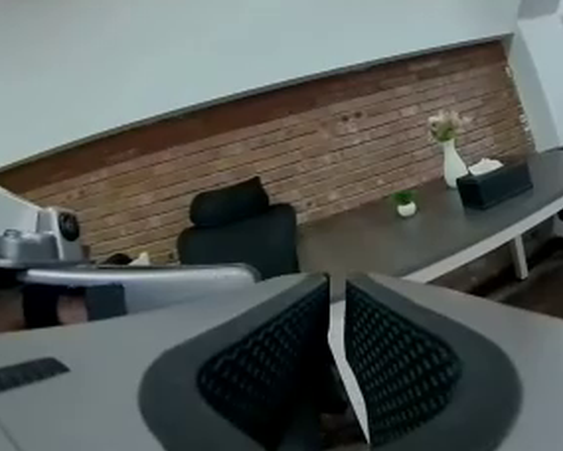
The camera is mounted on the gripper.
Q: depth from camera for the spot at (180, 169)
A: It's 1.42 m away.
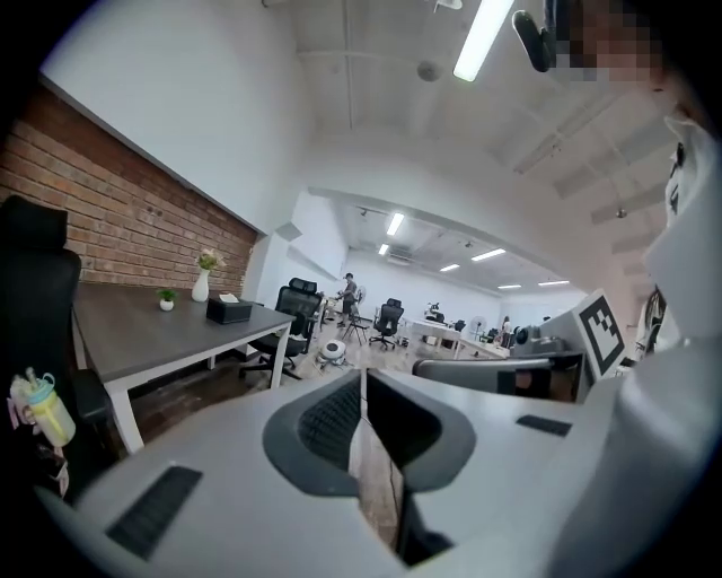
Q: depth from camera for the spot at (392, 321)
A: It's 3.77 m away.
